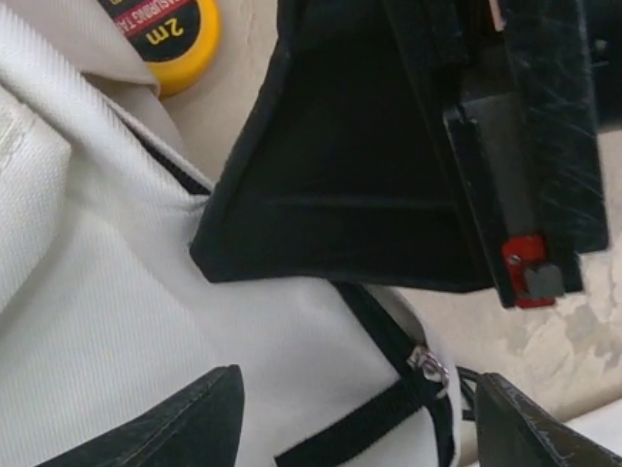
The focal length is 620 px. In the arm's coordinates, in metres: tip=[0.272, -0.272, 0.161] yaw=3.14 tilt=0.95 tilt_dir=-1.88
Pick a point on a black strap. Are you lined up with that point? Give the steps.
Black strap: pixel (354, 432)
Going straight down, the gripper lands at: (304, 366)
Gap right in the image ≈ 0.015 m
Gap up in the image ≈ -0.020 m
Image right, in the arm's axes = (cos(yaw), sin(yaw)) = (cos(3.14), sin(3.14)) = (-1.000, 0.002)
Image up, in the arm's axes = (-sin(yaw), cos(yaw)) = (-0.002, -1.000)
Move = gap right · image right + gap up · image up = 0.015 · (-1.000, 0.002) + (-0.020) · (-0.002, -1.000) = (-0.015, 0.020) m
New position = tip + move = (0.272, -0.272) + (-0.015, 0.020) = (0.257, -0.252) m
Length of the move = √((-0.015)² + 0.020²) = 0.025 m
Lined up (within 0.02 m)? 0.025 ≥ 0.02, so no
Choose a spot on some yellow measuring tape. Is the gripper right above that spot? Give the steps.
Yellow measuring tape: pixel (154, 14)
Going straight down, the gripper lands at: (304, 366)
Gap right in the image ≈ -0.044 m
Gap up in the image ≈ 0.138 m
Image right, in the arm's axes = (cos(yaw), sin(yaw)) = (cos(3.14), sin(3.14)) = (-1.000, 0.002)
Image up, in the arm's axes = (-sin(yaw), cos(yaw)) = (-0.002, -1.000)
Move = gap right · image right + gap up · image up = -0.044 · (-1.000, 0.002) + 0.138 · (-0.002, -1.000) = (0.044, -0.138) m
New position = tip + move = (0.272, -0.272) + (0.044, -0.138) = (0.316, -0.410) m
Length of the move = √(0.044² + (-0.138)²) = 0.145 m
Lined up (within 0.02 m)? 0.145 ≥ 0.02, so no
